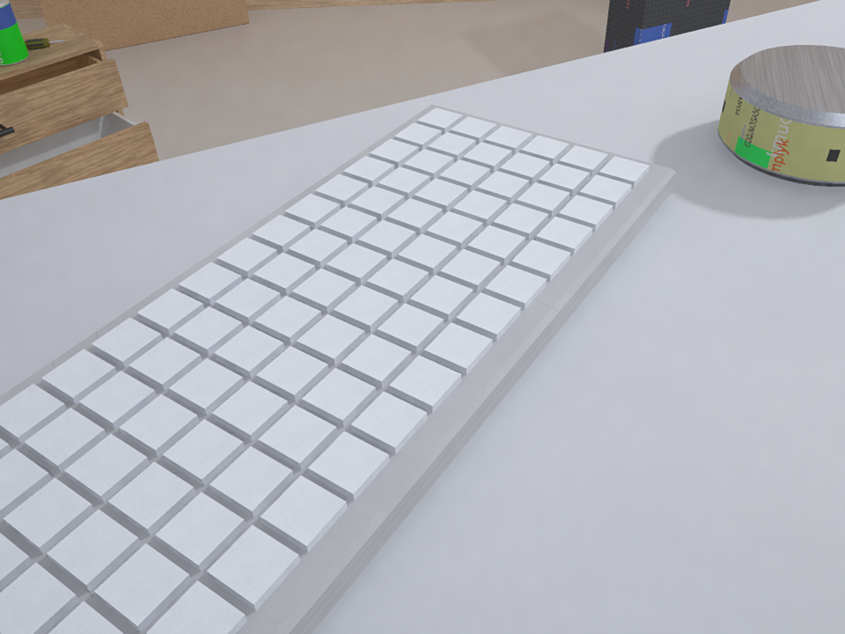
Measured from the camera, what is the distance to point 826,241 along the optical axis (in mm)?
315

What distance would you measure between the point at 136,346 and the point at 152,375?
0.65 inches

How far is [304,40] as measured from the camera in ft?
10.044

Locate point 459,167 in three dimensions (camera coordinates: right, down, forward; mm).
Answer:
(16, -65, 337)

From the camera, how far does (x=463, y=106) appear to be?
421 millimetres

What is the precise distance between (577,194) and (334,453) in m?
0.165

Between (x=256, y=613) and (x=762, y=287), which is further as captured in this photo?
(x=762, y=287)

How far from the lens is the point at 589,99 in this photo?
0.424m

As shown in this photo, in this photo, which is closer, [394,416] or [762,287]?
[394,416]

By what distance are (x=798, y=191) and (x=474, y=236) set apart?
15.6cm

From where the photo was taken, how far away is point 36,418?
231mm

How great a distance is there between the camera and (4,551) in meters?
0.196

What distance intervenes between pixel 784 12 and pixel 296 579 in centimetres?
50.1

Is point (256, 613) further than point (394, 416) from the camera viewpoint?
No

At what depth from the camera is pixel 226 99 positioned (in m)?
2.664

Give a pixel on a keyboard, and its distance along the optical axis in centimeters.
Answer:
(301, 384), 23.8 centimeters

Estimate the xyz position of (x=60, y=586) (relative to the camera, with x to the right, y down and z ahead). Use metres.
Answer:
(-0.088, 0.066, 0.188)

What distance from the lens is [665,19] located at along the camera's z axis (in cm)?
196.3
